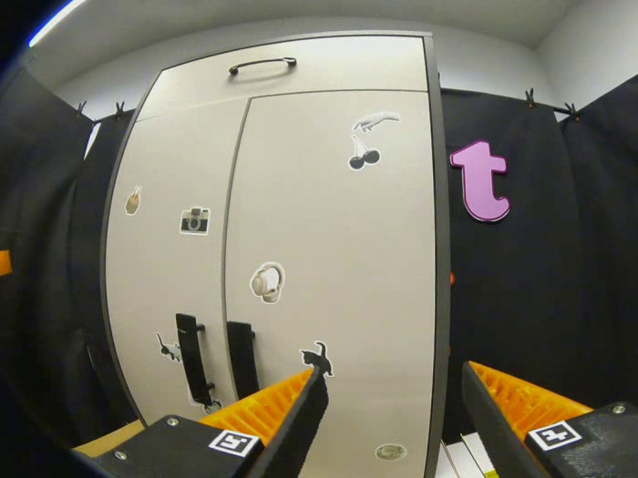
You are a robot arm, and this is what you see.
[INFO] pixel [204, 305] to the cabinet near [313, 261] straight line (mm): 157
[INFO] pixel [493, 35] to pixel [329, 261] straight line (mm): 1647
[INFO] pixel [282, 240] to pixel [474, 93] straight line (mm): 839
